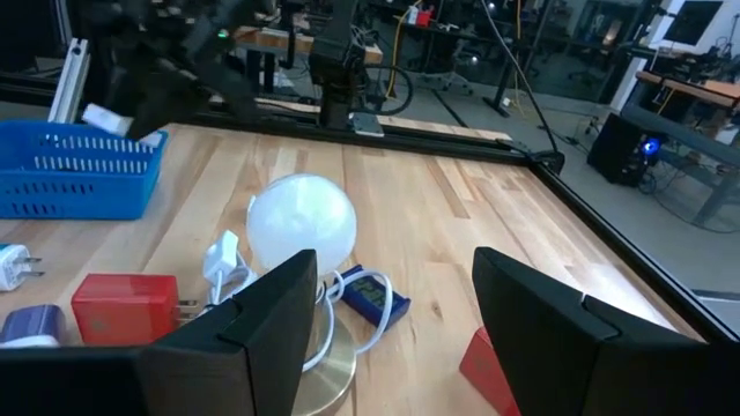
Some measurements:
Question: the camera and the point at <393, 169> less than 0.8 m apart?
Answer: Yes.

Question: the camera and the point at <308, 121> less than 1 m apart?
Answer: Yes.

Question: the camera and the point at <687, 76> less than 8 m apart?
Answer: Yes.

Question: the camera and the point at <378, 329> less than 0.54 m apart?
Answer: Yes.

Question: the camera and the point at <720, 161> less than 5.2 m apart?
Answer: Yes.

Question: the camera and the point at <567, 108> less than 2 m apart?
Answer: No.

